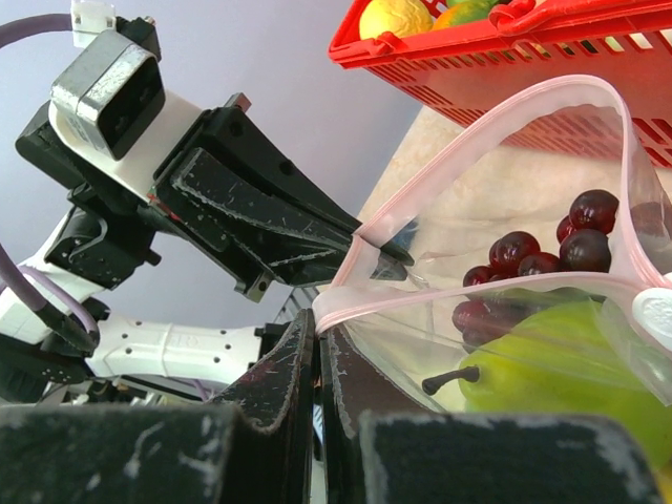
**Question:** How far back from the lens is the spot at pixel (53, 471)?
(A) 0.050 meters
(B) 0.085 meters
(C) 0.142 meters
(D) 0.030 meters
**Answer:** D

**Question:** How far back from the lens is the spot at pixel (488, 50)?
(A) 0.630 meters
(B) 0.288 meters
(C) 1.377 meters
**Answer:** B

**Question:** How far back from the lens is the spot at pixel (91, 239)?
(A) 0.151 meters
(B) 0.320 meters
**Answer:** B

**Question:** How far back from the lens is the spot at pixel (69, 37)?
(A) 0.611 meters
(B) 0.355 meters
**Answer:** A

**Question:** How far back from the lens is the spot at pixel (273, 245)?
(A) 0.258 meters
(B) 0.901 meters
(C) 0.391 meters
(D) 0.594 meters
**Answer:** A

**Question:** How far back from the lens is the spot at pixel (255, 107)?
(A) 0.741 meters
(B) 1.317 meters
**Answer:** A

